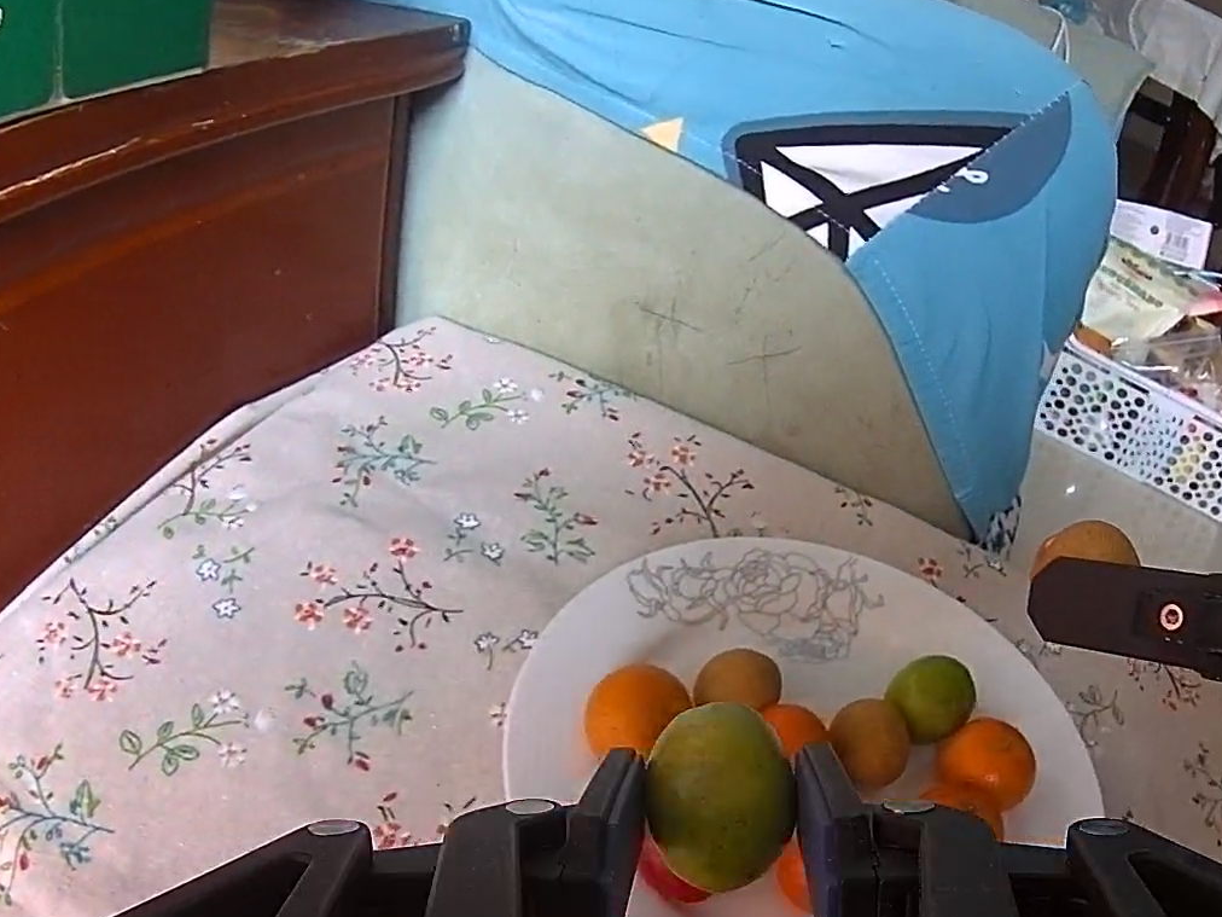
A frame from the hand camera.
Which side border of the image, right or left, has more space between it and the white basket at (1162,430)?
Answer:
Left
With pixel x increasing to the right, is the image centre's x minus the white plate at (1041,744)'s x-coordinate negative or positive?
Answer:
Negative
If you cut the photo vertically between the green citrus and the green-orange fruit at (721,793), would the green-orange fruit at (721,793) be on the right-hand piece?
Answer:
No
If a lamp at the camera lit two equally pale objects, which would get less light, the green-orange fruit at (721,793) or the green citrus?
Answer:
The green citrus
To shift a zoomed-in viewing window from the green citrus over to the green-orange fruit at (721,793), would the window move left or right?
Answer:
Left
